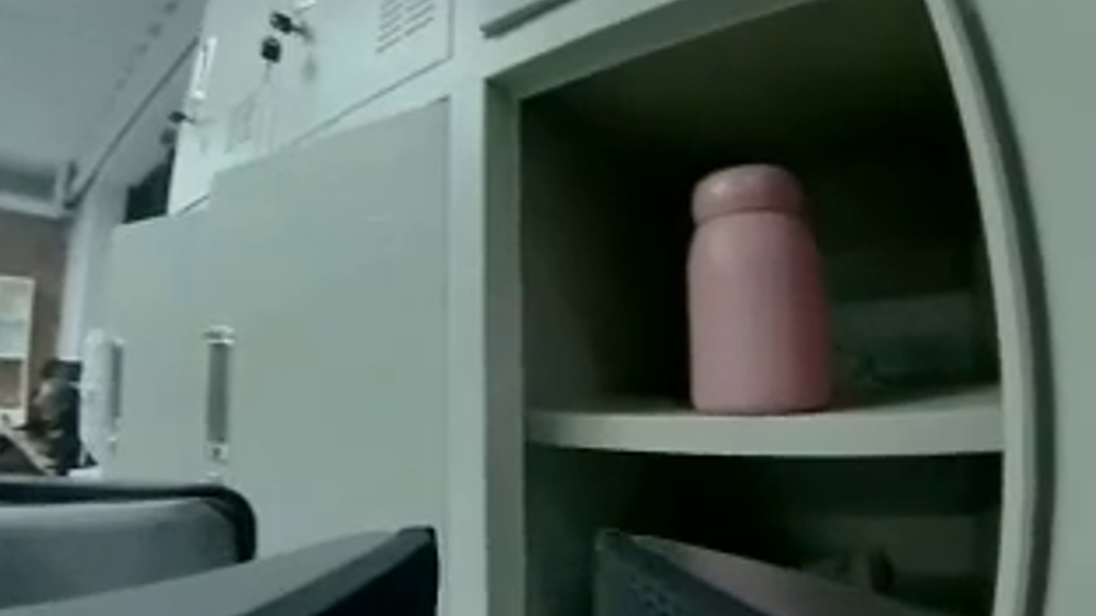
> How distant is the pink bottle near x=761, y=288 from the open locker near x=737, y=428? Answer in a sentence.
The estimated distance from the pink bottle to the open locker is 7.4 centimeters.
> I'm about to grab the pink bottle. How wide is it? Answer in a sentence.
The real width of the pink bottle is roughly 7.4 centimeters.
